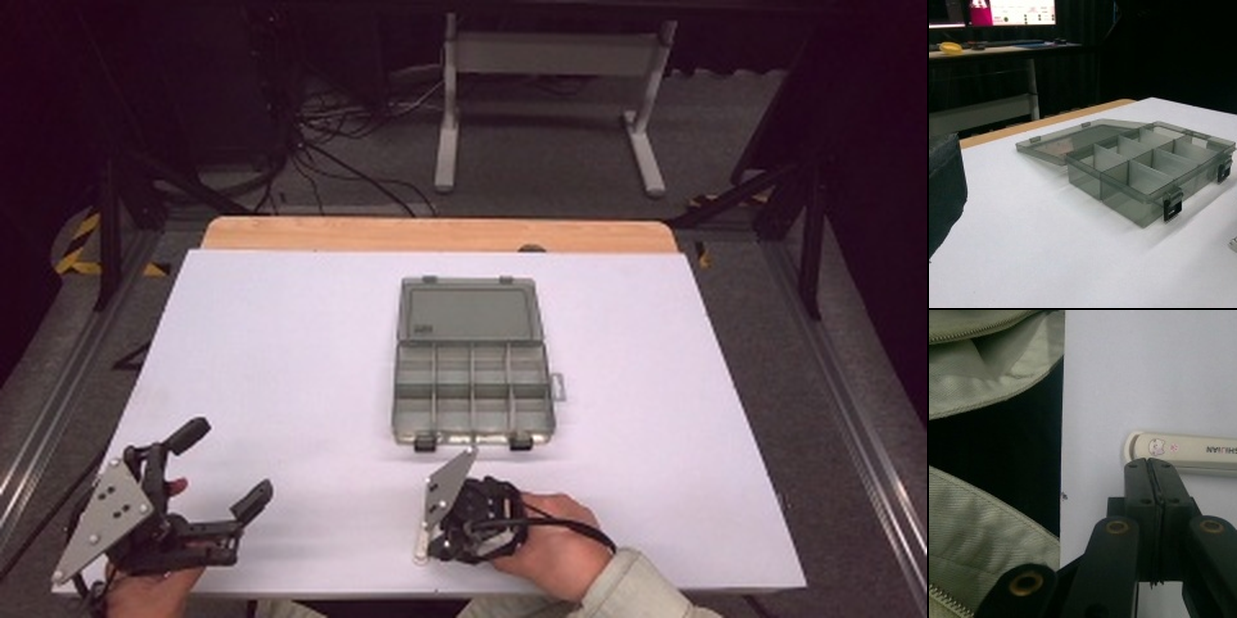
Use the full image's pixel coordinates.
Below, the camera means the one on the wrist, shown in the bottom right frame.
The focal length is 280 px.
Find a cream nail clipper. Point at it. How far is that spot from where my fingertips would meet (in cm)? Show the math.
Where the fingertips would meet: pixel (1144, 480), depth ≈ 11.2 cm
Cream nail clipper: pixel (1219, 455), depth ≈ 11.2 cm
Ahead = object depth − fingertip depth = 11.2 − 11.2 = 0.0 cm
Right of the fingertips ≈ 3.0 cm
Down from the fingertips ≈ -1.0 cm
Distance = √(ahead² + right² + down²) = √(0.0² + 3.0² + (-1.0)²) = 3.2 cm
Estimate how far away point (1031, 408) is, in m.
0.204
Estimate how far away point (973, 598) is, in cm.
14.8
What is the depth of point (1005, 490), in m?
0.180
